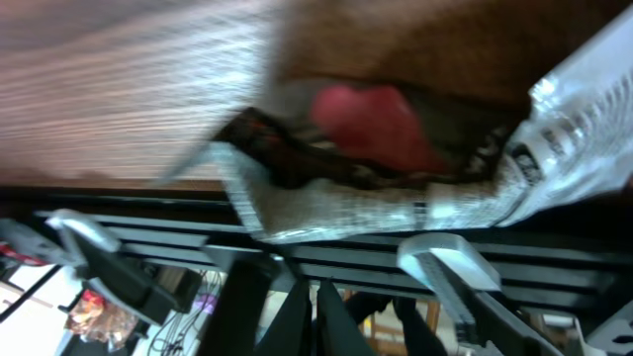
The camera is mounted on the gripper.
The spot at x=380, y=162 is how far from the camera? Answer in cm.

11.6 cm

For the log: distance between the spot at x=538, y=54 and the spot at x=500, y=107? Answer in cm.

1.7 cm

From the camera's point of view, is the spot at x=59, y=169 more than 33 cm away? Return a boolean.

false

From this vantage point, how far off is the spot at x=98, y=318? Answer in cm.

206.0 cm

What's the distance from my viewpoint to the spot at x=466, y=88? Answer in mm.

90 mm

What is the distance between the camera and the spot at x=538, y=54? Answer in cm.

7.9 cm

